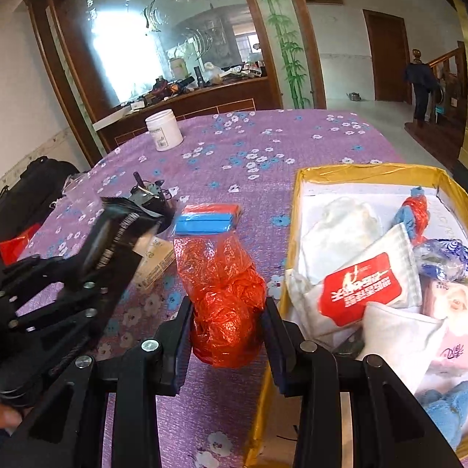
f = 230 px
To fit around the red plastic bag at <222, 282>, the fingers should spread 1.4 inches.
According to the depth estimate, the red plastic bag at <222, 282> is 4.5 inches from the camera.
